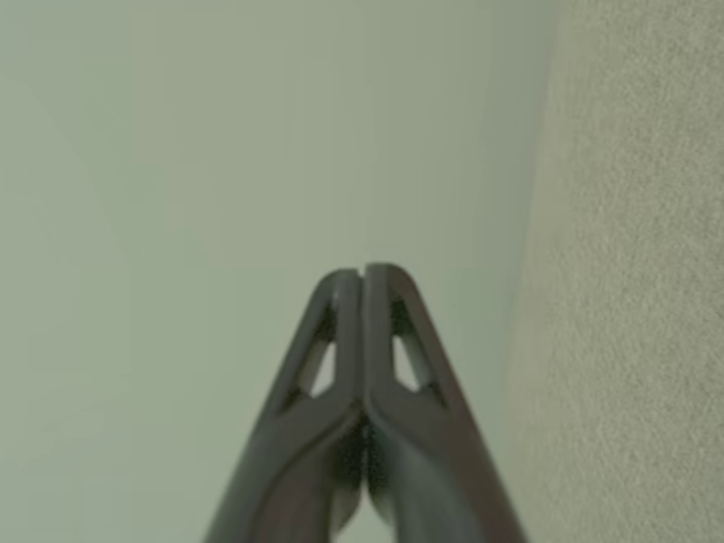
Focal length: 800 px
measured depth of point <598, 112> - 0.332 meters
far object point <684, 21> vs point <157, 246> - point <157, 246>
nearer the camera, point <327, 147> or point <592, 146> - point <592, 146>
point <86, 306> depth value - 0.884 meters
